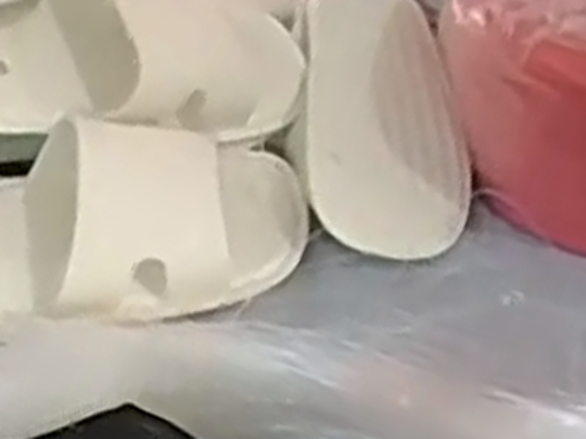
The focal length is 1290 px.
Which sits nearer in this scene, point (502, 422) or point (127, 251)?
point (502, 422)

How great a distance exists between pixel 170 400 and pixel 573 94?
262mm

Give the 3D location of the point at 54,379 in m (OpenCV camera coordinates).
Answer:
(-0.113, 0.076, 0.631)

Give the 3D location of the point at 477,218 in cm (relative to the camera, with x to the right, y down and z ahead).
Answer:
(11.0, 0.0, 76.1)

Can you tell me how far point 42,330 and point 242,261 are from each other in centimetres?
12.1

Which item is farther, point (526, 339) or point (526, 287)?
point (526, 287)

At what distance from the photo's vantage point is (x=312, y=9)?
86.5 centimetres

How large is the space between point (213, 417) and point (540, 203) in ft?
0.780

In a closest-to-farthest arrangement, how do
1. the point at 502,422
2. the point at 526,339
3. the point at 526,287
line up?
the point at 502,422 → the point at 526,339 → the point at 526,287

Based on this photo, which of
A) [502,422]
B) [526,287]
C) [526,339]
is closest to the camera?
[502,422]

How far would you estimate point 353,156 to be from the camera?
0.774 meters

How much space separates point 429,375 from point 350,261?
129 millimetres

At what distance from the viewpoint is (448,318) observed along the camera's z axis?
65.9 cm

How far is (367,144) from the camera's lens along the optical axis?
0.774 m

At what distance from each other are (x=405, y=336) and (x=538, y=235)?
0.149 metres

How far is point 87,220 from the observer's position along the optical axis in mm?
707

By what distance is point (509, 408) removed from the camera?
22.33 inches

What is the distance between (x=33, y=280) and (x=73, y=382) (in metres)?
0.100

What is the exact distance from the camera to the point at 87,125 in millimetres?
723

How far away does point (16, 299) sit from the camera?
2.327ft

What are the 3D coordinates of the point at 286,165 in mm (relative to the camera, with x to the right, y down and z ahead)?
(-4, -33, 779)

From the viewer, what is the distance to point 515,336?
642 millimetres
